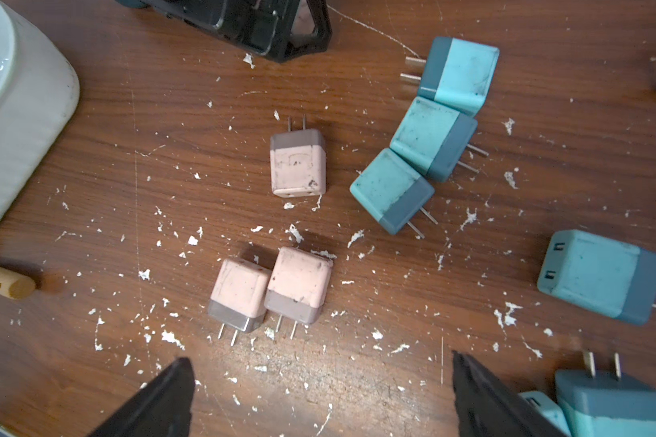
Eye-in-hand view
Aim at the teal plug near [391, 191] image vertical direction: Up.
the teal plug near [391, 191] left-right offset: Right: 5 centimetres.
